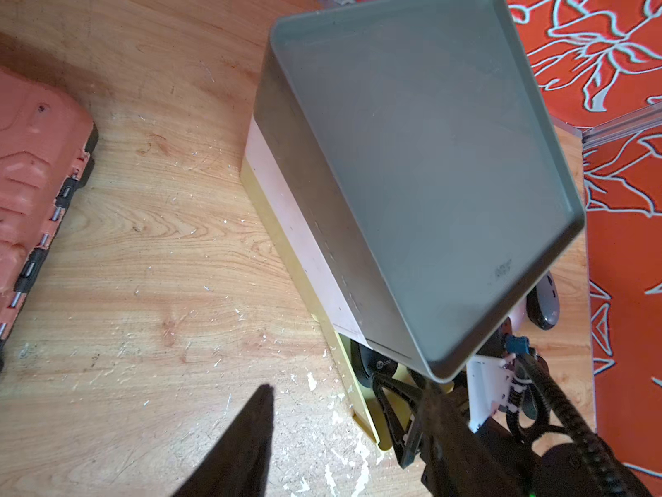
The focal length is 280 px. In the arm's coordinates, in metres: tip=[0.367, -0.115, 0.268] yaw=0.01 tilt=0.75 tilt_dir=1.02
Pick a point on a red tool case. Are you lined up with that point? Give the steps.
Red tool case: pixel (22, 135)
Spot straight below the gripper: (249, 320)
Error right in the image ~ -0.177 m
Error up in the image ~ 0.140 m
Image right, in the arm's axes = (cos(yaw), sin(yaw)) = (cos(0.01), sin(0.01)) = (1.000, 0.010)
Image up, in the arm's axes = (-sin(yaw), cos(yaw)) = (-0.010, 1.000)
Move = error right * image right + error up * image up = -0.177 * (1.000, 0.010) + 0.140 * (-0.010, 1.000) = (-0.178, 0.138) m
Goal = tip + move = (0.367, -0.115) + (-0.178, 0.138) = (0.189, 0.023) m
Length of the move = sqrt((-0.178)**2 + 0.138**2) = 0.225 m
Lined up (within 0.02 m)? 0.225 >= 0.02, so no
